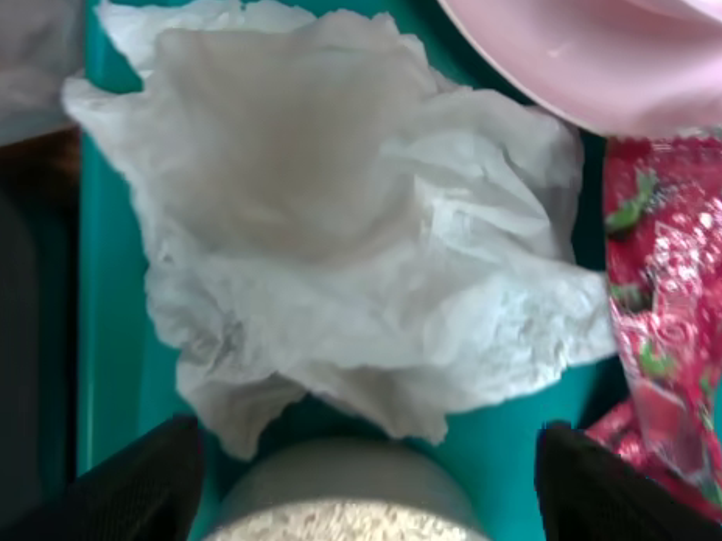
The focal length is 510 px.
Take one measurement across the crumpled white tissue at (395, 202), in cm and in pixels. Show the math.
Physical span ≈ 12.7 cm
Edges: (143, 241), (580, 175)
Span in the image = √((580 - 143)² + (241 - 175)²) = 442 px
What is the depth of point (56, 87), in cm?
14.5
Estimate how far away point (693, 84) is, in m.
0.138
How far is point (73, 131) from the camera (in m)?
0.149
